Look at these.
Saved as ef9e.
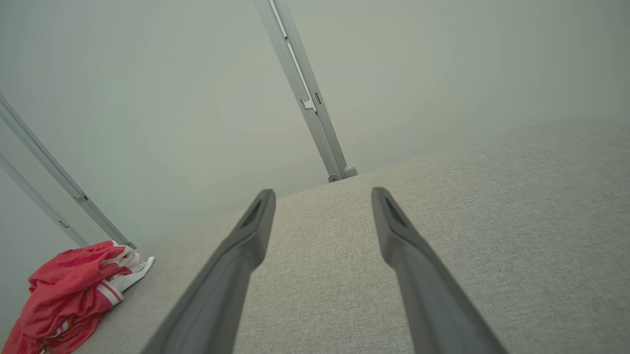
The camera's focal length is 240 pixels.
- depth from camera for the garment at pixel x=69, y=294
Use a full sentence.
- The distance from the camera to the garment at pixel x=69, y=294 comes out to 34.5 centimetres.
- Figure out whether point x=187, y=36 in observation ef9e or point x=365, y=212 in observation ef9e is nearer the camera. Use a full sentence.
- Between point x=365, y=212 in observation ef9e and point x=187, y=36 in observation ef9e, the lens is nearest to point x=365, y=212 in observation ef9e.
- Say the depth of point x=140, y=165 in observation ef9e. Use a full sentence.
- Point x=140, y=165 in observation ef9e lies at roughly 88.4 centimetres from the camera.
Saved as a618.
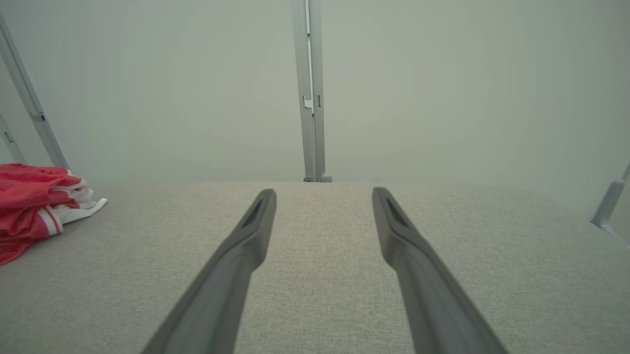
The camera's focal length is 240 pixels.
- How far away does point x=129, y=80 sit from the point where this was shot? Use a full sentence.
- The estimated depth of point x=129, y=80 from the camera is 77.4 centimetres.
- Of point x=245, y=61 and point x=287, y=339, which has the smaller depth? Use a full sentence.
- Of point x=245, y=61 and point x=287, y=339, the one in front from the camera's view is point x=287, y=339.
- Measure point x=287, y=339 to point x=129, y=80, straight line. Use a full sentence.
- The Euclidean distance from point x=287, y=339 to point x=129, y=80 measures 93.1 centimetres.
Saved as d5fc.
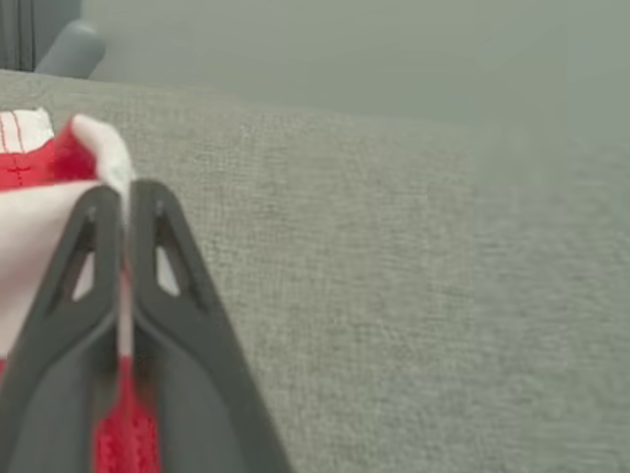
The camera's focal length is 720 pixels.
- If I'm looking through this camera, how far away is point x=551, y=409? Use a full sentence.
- By my estimate, point x=551, y=409 is 22.3 centimetres from the camera.
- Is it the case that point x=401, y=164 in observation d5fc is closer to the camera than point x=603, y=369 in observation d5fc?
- no
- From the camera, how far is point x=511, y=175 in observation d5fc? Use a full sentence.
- The depth at point x=511, y=175 in observation d5fc is 29.6 centimetres.
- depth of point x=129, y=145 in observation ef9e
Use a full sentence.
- Point x=129, y=145 in observation ef9e sits 85.1 centimetres from the camera.
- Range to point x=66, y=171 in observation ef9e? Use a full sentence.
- From the lens, point x=66, y=171 in observation ef9e is about 93.0 centimetres away.
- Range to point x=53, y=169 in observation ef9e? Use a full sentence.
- The camera sees point x=53, y=169 in observation ef9e at a depth of 89.1 centimetres.
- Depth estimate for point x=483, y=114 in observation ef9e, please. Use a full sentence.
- Along the camera's viewing axis, point x=483, y=114 in observation ef9e is 68.9 centimetres out.
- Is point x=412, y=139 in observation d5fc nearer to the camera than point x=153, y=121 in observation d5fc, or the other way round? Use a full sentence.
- In the comparison between point x=153, y=121 in observation d5fc and point x=412, y=139 in observation d5fc, the closer to the camera is point x=153, y=121 in observation d5fc.
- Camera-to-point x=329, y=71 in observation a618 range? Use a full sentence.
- The distance between the lens and point x=329, y=71 in observation a618 is 70.6 centimetres.
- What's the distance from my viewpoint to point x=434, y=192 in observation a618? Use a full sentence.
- Point x=434, y=192 in observation a618 appears at a camera distance of 44.2 centimetres.
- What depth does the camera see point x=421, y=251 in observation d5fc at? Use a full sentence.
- The distance from the camera to point x=421, y=251 in observation d5fc is 25.1 centimetres.
